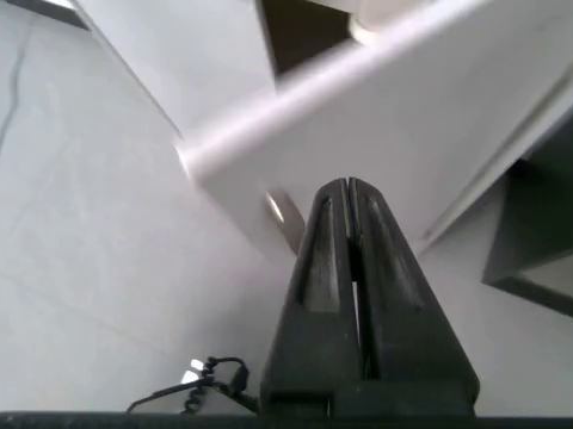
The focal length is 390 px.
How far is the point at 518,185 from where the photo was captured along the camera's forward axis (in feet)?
2.888

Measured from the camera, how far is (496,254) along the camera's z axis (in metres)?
0.854

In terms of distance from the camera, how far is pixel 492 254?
2.887 ft

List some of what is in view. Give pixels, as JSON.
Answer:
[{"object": "door", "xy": [442, 107]}, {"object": "handle", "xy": [284, 213]}]

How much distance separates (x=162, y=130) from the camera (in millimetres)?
1002

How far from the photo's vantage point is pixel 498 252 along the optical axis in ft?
2.795

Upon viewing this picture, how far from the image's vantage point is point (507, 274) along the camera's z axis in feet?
2.507

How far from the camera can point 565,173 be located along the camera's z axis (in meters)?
0.664
